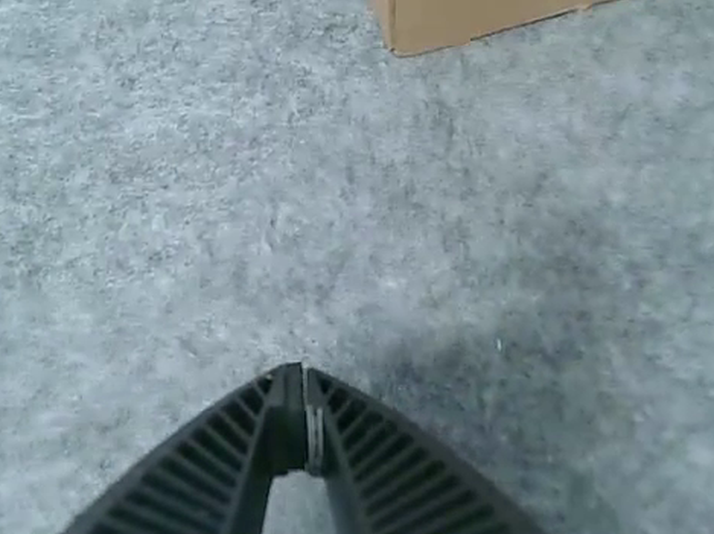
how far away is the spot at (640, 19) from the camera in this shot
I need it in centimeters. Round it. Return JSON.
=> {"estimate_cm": 23}
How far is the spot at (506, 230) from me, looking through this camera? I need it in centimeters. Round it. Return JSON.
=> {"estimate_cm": 20}
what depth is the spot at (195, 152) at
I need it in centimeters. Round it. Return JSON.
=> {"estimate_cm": 22}
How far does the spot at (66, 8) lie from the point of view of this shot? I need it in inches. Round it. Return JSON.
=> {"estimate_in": 10}
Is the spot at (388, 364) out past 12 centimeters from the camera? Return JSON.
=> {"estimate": true}
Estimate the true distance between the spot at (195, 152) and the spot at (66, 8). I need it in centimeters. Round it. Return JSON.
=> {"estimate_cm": 9}
